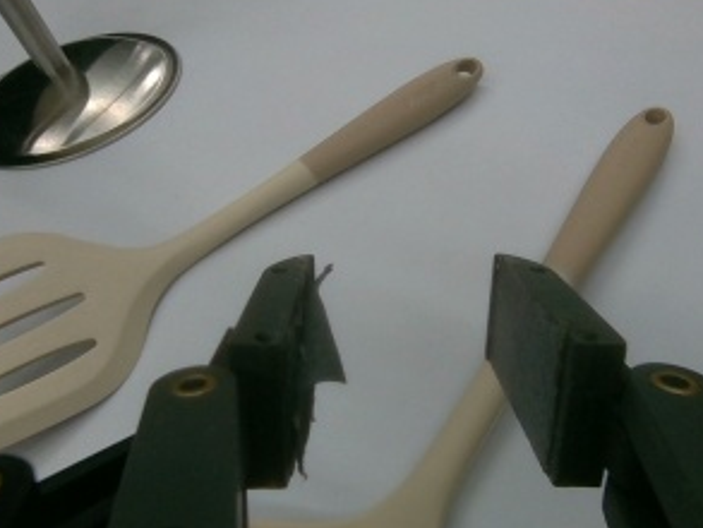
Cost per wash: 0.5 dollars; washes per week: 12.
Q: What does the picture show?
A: A dark two-fingered gripper is held over a pale surface with two beige kitchen utensils and a shiny round metal object on it.
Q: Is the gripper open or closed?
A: Open
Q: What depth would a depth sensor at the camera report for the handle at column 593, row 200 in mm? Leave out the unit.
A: 218
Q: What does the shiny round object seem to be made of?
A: Polished metal
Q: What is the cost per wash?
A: The cost per wash is 0.5 dollars.
